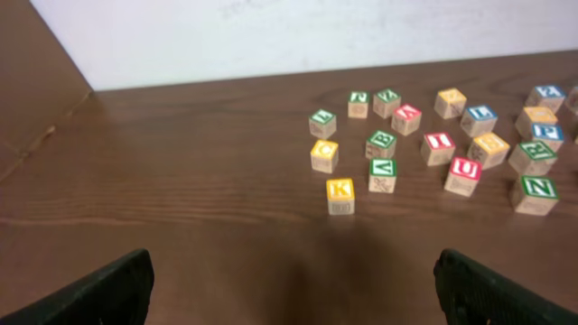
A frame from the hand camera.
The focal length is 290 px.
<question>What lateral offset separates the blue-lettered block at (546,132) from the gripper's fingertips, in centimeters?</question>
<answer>31.6 cm right</answer>
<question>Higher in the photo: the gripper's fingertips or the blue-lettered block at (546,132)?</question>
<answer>the blue-lettered block at (546,132)</answer>
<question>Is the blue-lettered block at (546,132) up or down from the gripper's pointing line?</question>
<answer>down</answer>
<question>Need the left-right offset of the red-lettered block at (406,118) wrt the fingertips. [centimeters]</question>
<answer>16.2 cm right</answer>
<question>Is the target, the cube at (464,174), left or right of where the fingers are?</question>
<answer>right</answer>
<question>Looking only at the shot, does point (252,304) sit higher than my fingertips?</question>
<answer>no</answer>
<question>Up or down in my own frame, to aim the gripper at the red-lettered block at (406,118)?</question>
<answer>down</answer>
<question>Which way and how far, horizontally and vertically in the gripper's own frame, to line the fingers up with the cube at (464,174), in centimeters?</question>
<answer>19.7 cm right; 8.6 cm down</answer>
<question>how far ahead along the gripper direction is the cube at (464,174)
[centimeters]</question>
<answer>22.2 cm</answer>
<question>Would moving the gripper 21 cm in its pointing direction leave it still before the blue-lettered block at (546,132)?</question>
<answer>yes</answer>
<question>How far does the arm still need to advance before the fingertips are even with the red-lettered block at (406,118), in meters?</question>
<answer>0.327 m</answer>
